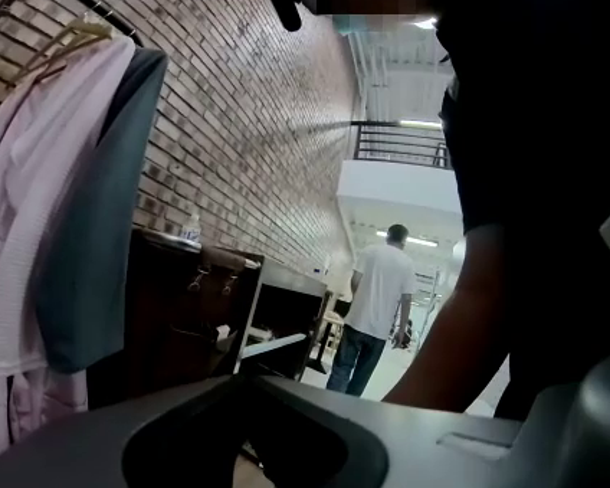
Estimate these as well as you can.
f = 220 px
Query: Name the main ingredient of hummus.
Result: Chickpeas
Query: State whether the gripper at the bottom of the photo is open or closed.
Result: The gripper's dark fingers appear to be closed or nearly closed.
Query: Range to the spot at (413, 187) in meters?
Result: 3.08
Query: Give me the range from the camera to the grey garment at pixel (97, 209). Give it in meters.
Result: 0.19
Query: 2.6 metres: is the spot at (373, 107) farther than that from the camera? (yes/no)
Result: yes
Query: When you look at this photo, can you tell me which of the two, the spot at (55, 298) or the spot at (341, 239), is positioned farther away from the camera that took it?
Result: spot at (341, 239)
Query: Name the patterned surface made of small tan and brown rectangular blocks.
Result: A brick wall
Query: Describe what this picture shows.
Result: A tilted view of an indoor space shows clothes hanging beside a brick wall, a person in dark clothing close to the camera, and a man in a white shirt and jeans walking away.
